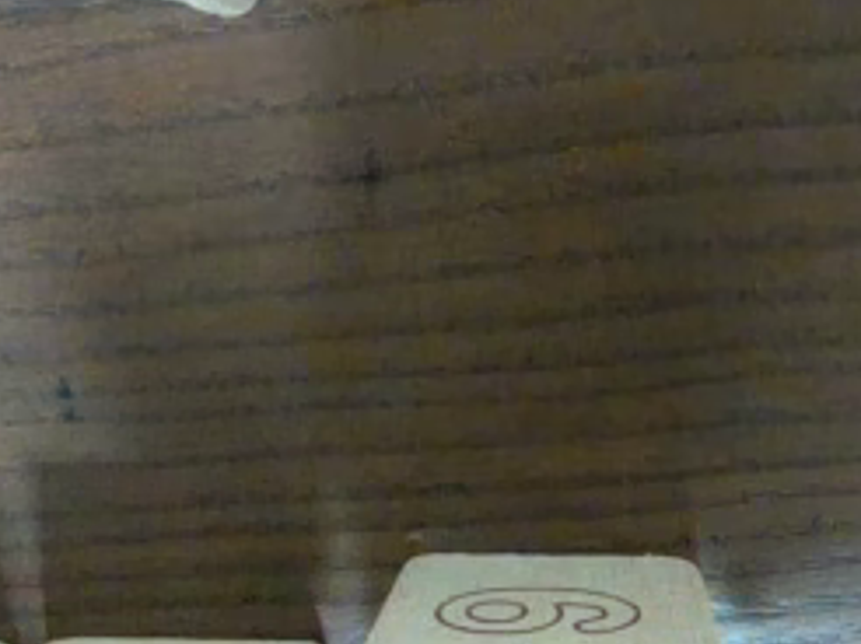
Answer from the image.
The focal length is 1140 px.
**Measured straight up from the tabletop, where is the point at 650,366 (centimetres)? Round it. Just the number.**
0

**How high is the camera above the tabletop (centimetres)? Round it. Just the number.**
11

